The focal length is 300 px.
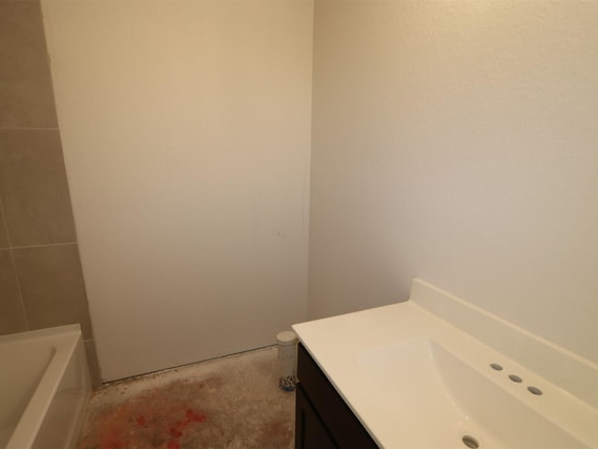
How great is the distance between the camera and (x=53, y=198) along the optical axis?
1.45 m

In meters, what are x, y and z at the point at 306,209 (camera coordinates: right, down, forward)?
(0.05, -0.10, 2.01)

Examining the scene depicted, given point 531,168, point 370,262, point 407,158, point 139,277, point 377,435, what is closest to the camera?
point 377,435

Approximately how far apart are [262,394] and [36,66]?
200cm

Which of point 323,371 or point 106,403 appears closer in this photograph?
point 323,371

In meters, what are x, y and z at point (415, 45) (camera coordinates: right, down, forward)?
(0.42, -0.64, 1.08)

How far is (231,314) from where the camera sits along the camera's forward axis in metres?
1.98

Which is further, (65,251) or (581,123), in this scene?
(65,251)

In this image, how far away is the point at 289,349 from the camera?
178 centimetres

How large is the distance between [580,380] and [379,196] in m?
0.83

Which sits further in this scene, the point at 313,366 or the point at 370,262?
the point at 370,262

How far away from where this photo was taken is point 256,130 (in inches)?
69.9

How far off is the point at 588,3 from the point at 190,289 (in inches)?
76.7

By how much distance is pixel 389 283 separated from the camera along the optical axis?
1.30 m

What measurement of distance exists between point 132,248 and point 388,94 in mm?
1513

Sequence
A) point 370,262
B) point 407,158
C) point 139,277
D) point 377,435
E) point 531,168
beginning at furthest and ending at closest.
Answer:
1. point 139,277
2. point 370,262
3. point 407,158
4. point 531,168
5. point 377,435

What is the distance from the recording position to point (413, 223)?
1.15m

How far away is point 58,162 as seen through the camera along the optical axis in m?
1.43

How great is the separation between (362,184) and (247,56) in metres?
0.98

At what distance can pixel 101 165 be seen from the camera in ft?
4.94

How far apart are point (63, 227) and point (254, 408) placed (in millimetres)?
1393

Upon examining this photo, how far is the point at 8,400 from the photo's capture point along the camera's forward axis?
4.69ft

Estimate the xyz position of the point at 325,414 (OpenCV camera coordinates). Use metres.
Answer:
(0.07, 0.52, 0.82)
